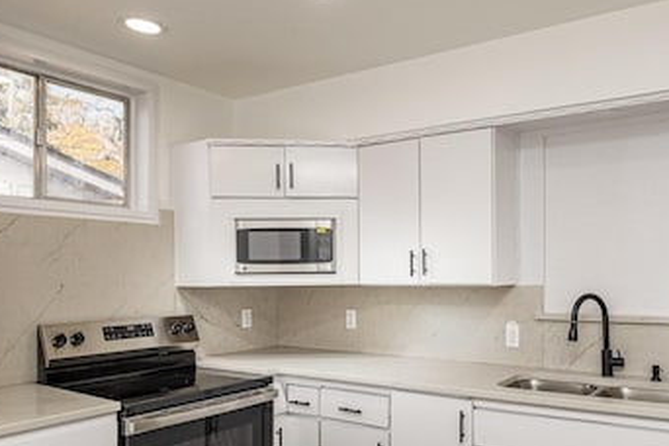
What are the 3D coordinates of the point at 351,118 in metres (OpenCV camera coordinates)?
(0.11, -0.57, 3.59)

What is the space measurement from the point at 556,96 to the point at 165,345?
7.71 ft

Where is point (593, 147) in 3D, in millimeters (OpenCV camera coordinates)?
(1254, -364, 2962)

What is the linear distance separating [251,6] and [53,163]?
50.8 inches

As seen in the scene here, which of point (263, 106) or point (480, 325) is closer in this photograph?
point (480, 325)

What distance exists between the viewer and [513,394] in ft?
7.93

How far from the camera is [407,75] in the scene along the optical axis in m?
3.36

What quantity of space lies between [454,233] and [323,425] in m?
1.14

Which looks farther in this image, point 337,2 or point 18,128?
point 18,128

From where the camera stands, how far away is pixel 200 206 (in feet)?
11.6

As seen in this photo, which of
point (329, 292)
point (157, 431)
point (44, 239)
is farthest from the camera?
point (329, 292)

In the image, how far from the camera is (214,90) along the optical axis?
13.0 feet

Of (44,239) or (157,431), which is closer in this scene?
(157,431)

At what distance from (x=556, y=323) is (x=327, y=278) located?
1.23 meters

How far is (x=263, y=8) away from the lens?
2.79m

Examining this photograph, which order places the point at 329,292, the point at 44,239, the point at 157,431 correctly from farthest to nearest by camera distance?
1. the point at 329,292
2. the point at 44,239
3. the point at 157,431

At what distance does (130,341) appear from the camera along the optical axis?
330cm

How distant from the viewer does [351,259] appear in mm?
3416

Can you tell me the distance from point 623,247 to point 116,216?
8.30 ft

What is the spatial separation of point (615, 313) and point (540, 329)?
0.38 meters

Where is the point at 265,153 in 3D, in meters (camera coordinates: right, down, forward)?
(-0.36, -0.36, 3.50)

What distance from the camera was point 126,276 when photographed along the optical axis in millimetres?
3387

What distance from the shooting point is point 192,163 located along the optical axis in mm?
3572
